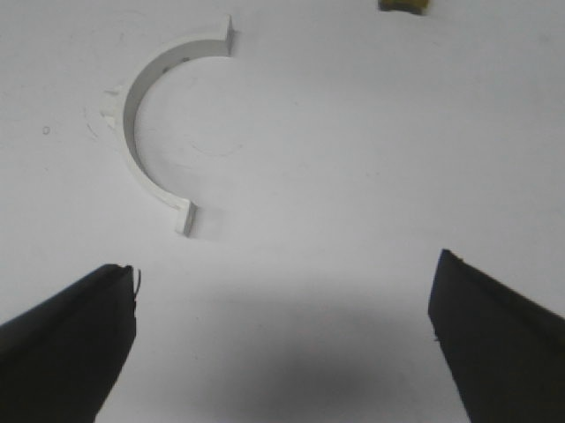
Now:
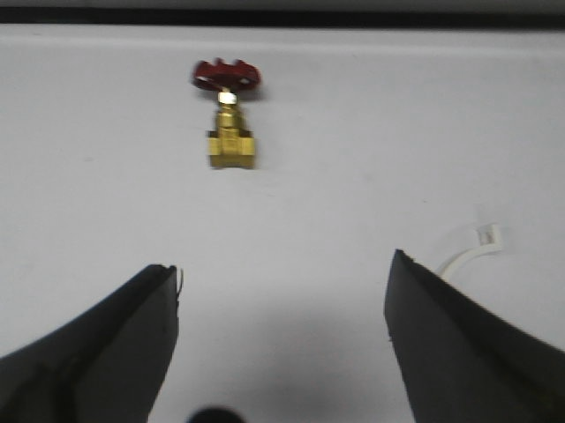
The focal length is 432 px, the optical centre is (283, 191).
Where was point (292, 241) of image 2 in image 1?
[459, 95]
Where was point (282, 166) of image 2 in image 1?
[455, 20]
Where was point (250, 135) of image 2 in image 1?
out of view
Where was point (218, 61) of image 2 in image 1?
out of view
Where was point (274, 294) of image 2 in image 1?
[435, 144]
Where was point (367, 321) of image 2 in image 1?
[532, 184]
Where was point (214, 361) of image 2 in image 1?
[368, 195]
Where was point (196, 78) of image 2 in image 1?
out of view
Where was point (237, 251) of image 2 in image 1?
[400, 97]
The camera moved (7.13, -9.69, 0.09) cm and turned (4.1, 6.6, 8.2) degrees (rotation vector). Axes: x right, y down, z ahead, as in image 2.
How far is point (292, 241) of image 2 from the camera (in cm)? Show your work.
Match in image 1: (459, 95)
Lens distortion: small
Corrected for the turn = (459, 95) rotated by (-4.1, -6.6, -8.2) degrees = (389, 110)
Shift in y = 110 - 241 = -131 px
Pixels from centre = 110 - 191 = -81 px
Depth = (focal length × move down - pixels from centre × move ahead) / shift = (432 × (-9.69) - (-81) × 0.09) / (-131) = (-4186.08 - (-7.29)) / (-131) = -4178.79 / (-131) = 31.9 cm
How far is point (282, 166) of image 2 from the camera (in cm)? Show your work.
Match in image 1: (455, 20)
Lens distortion: small
Corrected for the turn = (455, 20) rotated by (-4.1, -6.6, -8.2) degrees = (374, 42)
Shift in y = 42 - 166 = -124 px
Pixels from centre = 42 - 191 = -149 px
Depth = (focal length × move down - pixels from centre × move ahead) / shift = (432 × (-9.69) - (-149) × 0.09) / (-124) = (-4186.08 - (-13.41)) / (-124) = -4172.67 / (-124) = 33.7 cm
